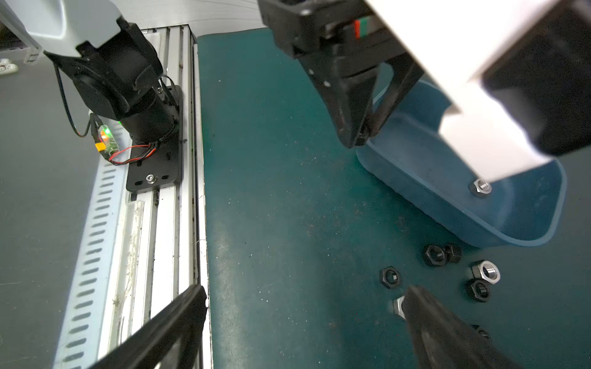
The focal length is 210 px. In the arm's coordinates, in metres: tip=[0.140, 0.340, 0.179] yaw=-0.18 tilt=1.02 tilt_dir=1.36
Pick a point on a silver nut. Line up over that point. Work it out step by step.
Silver nut: at (485, 271)
Spot straight below the gripper: (294, 311)
Error right in the image ≈ 0.240 m
Error up in the image ≈ 0.043 m
Image right, in the arm's axes = (cos(yaw), sin(yaw)) = (cos(-0.18), sin(-0.18)) = (0.984, -0.179)
Image up, in the arm's axes = (-sin(yaw), cos(yaw)) = (0.179, 0.984)
Move = error right · image right + error up · image up = 0.240 · (0.984, -0.179) + 0.043 · (0.179, 0.984) = (0.244, -0.001) m
Target = tip + move = (0.140, 0.340) + (0.244, -0.001) = (0.384, 0.339) m
Length of the move = √(0.244² + (-0.001)²) = 0.244 m
Lined up before moving (within 0.02 m)? 0.244 ≥ 0.02, so no
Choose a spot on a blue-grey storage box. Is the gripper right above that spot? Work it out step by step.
Blue-grey storage box: at (407, 156)
Spot straight below the gripper: (294, 311)
Error right in the image ≈ 0.183 m
Error up in the image ≈ 0.209 m
Image right, in the arm's axes = (cos(yaw), sin(yaw)) = (cos(-0.18), sin(-0.18)) = (0.984, -0.179)
Image up, in the arm's axes = (-sin(yaw), cos(yaw)) = (0.179, 0.984)
Move = error right · image right + error up · image up = 0.183 · (0.984, -0.179) + 0.209 · (0.179, 0.984) = (0.217, 0.173) m
Target = tip + move = (0.140, 0.340) + (0.217, 0.173) = (0.357, 0.513) m
Length of the move = √(0.217² + 0.173²) = 0.278 m
Lined up (within 0.02 m)? 0.278 ≥ 0.02, so no
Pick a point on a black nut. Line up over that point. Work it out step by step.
Black nut: at (434, 254)
Spot straight below the gripper: (294, 311)
Error right in the image ≈ 0.179 m
Error up in the image ≈ 0.061 m
Image right, in the arm's axes = (cos(yaw), sin(yaw)) = (cos(-0.18), sin(-0.18)) = (0.984, -0.179)
Image up, in the arm's axes = (-sin(yaw), cos(yaw)) = (0.179, 0.984)
Move = error right · image right + error up · image up = 0.179 · (0.984, -0.179) + 0.061 · (0.179, 0.984) = (0.187, 0.028) m
Target = tip + move = (0.140, 0.340) + (0.187, 0.028) = (0.327, 0.368) m
Length of the move = √(0.187² + 0.028²) = 0.189 m
Lined up before moving (within 0.02 m)? 0.189 ≥ 0.02, so no
